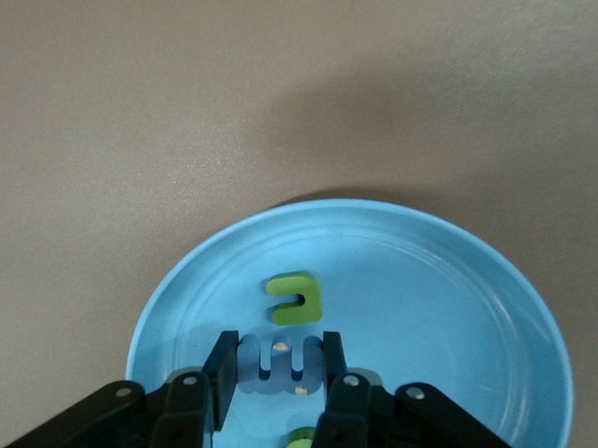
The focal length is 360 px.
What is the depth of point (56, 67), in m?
0.17
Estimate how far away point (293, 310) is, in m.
0.17
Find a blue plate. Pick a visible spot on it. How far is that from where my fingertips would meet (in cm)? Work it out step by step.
Where the fingertips would meet: at (279, 364), depth ≈ 16.4 cm
Blue plate: at (426, 305), depth ≈ 17.3 cm
Ahead = object depth - fingertip depth = 17.3 - 16.4 = 0.9 cm
Right of the fingertips ≈ 7.0 cm
Down from the fingertips ≈ -2.5 cm
Total distance = sqrt(ahead^2 + right^2 + down^2) = sqrt(0.9^2 + 7.0^2 + (-2.5)^2) = 7.5 cm
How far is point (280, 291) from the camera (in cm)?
17.0
